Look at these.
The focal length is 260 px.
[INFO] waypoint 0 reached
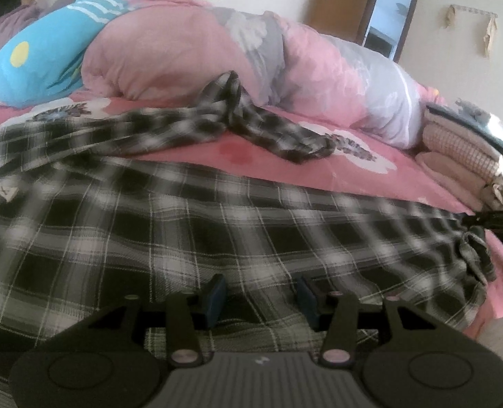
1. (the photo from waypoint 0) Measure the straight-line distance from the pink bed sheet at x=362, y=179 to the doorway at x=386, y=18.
269.8 cm
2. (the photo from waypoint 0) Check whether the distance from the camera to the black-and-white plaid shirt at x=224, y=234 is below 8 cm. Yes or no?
no
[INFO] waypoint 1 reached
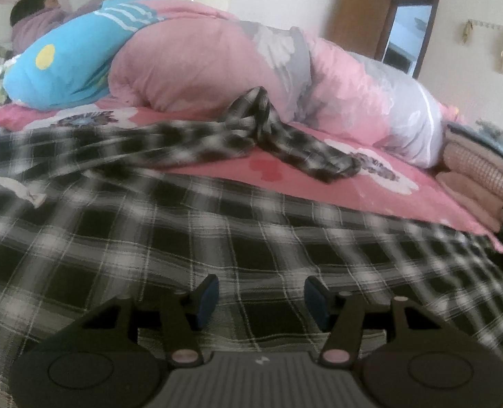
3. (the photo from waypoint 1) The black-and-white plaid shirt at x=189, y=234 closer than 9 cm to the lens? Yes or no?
no
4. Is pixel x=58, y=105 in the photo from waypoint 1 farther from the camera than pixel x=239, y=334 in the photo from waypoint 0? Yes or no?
yes
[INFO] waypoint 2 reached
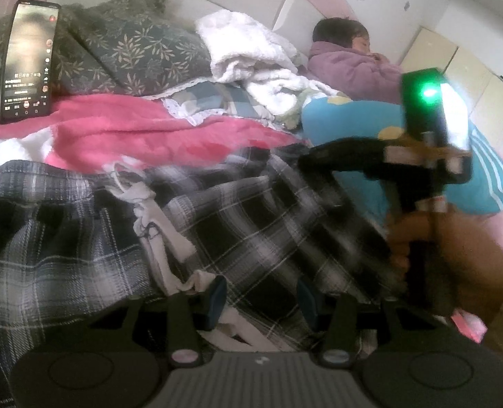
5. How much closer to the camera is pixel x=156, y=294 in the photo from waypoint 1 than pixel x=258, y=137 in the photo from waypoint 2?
30.6 cm
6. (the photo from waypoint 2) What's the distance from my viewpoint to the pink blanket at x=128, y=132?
26.9 cm
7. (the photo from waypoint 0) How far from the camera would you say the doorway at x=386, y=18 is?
187.0 cm
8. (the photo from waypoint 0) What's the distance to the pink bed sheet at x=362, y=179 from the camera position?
39.6 cm
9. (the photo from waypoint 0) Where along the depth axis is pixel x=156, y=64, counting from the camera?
41.8 cm
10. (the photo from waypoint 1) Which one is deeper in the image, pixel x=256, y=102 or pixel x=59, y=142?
pixel x=256, y=102
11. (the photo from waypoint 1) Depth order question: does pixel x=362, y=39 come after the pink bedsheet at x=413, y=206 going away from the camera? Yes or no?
yes
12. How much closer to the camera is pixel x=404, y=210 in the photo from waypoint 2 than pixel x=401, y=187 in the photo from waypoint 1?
31.2 cm
